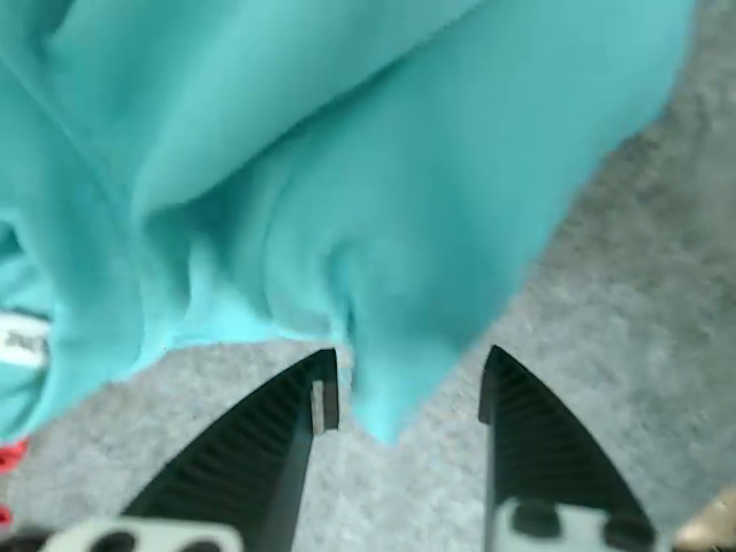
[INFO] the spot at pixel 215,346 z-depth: 5.9 in
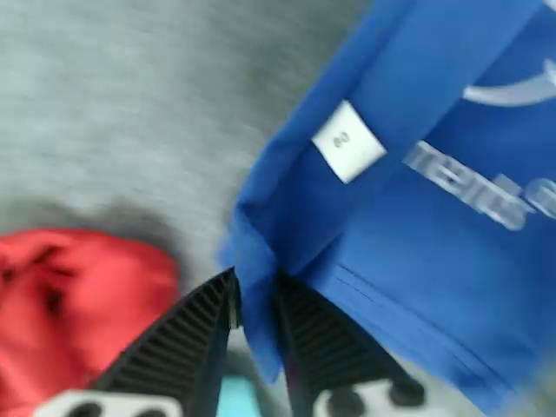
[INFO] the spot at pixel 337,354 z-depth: 3.5 in
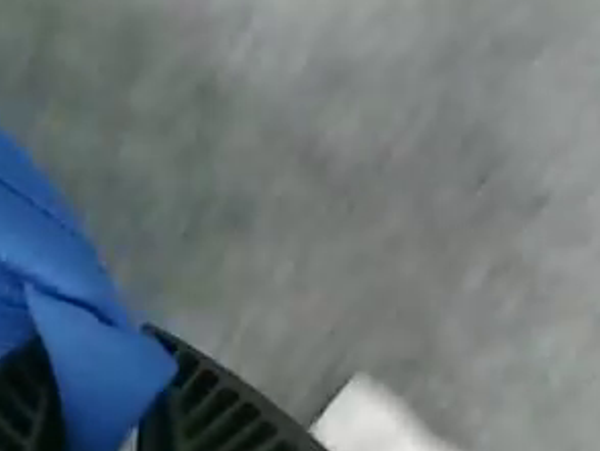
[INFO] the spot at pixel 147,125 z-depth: 9.7 in
